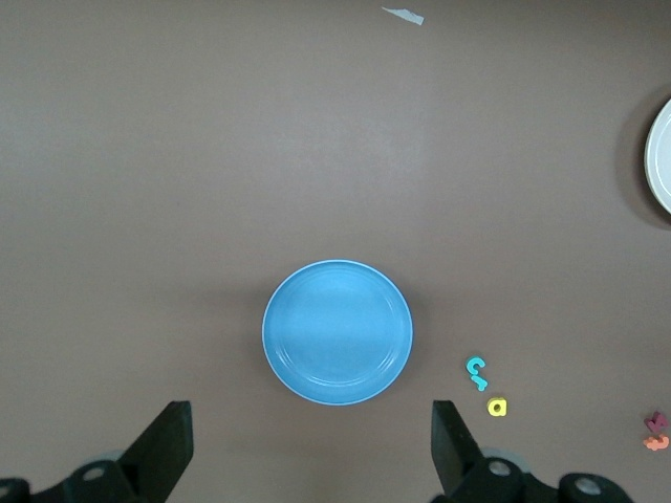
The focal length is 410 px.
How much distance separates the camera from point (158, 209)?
21.39 inches

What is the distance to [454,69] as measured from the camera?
0.52 m

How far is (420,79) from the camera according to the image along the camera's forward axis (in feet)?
1.71

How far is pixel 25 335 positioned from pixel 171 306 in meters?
0.21

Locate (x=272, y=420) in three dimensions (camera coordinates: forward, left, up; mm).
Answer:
(579, 95, -235)

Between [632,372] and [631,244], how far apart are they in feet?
0.60

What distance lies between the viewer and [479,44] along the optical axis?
1.695 feet

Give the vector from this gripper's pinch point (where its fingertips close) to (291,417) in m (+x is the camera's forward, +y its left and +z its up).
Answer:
(0.414, 0.056, -0.168)

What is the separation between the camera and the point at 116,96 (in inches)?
20.70

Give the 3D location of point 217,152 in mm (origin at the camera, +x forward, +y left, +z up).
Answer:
(534, 160, 137)

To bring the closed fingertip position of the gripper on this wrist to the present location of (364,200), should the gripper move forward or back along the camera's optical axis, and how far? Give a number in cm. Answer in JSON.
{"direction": "forward", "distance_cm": 37.7}

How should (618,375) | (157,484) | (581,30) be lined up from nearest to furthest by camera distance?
(157,484), (581,30), (618,375)

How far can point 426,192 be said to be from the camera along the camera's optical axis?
1.771ft

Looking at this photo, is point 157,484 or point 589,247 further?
point 589,247

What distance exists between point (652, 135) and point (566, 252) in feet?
0.58

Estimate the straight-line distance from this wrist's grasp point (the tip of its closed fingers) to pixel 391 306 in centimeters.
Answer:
39.5

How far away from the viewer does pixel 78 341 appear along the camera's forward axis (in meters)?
0.57

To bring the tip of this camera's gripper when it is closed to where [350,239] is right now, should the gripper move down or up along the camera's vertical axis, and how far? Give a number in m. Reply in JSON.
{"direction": "up", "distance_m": 0.085}

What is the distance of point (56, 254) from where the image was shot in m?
0.55

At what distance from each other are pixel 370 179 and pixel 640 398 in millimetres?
493

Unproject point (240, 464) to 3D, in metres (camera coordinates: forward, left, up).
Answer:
(0.588, 0.143, -0.304)

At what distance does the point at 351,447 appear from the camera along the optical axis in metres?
0.58

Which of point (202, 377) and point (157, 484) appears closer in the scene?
point (157, 484)

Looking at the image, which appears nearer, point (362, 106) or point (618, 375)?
point (362, 106)

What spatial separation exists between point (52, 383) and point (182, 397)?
18.7cm

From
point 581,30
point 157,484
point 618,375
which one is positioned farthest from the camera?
point 618,375

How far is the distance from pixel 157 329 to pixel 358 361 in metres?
0.28
